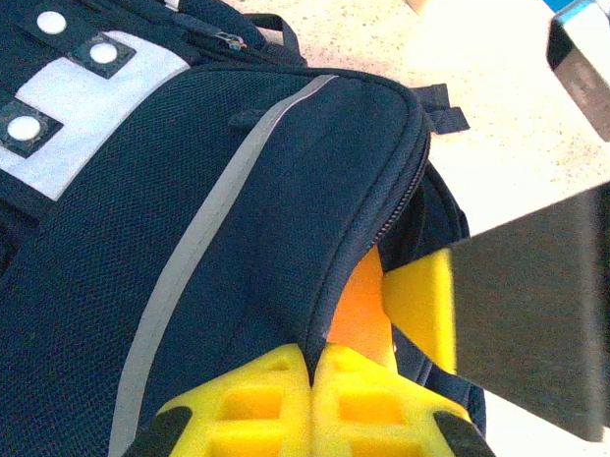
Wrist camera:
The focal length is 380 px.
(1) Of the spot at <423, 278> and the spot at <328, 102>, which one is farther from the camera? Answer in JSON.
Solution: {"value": "spot at <328, 102>"}
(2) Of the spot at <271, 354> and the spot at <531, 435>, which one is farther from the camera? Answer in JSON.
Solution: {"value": "spot at <531, 435>"}
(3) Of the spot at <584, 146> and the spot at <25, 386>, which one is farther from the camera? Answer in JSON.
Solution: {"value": "spot at <584, 146>"}
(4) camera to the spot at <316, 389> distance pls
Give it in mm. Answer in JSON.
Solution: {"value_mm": 70}
